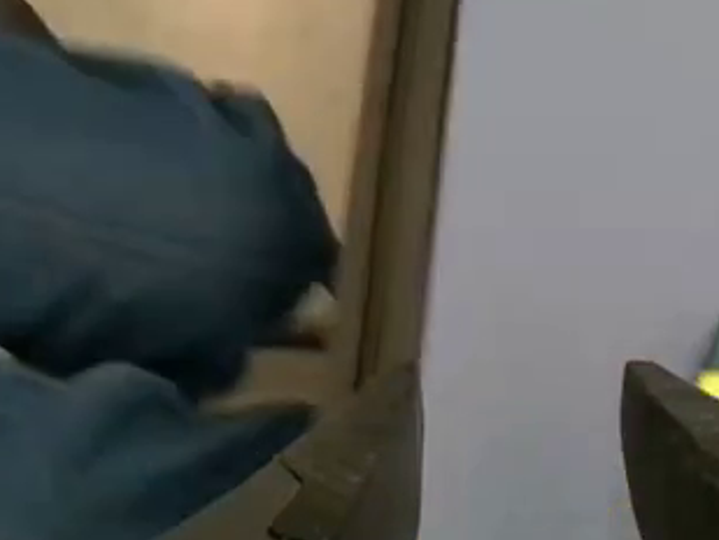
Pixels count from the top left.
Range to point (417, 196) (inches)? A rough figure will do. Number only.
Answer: 7
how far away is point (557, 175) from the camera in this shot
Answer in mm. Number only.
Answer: 173
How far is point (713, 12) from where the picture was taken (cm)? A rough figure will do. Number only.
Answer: 17
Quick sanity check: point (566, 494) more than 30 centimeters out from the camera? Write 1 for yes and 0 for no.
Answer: 0
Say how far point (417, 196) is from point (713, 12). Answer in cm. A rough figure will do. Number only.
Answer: 8
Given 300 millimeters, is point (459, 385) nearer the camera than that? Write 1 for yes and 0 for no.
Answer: 1
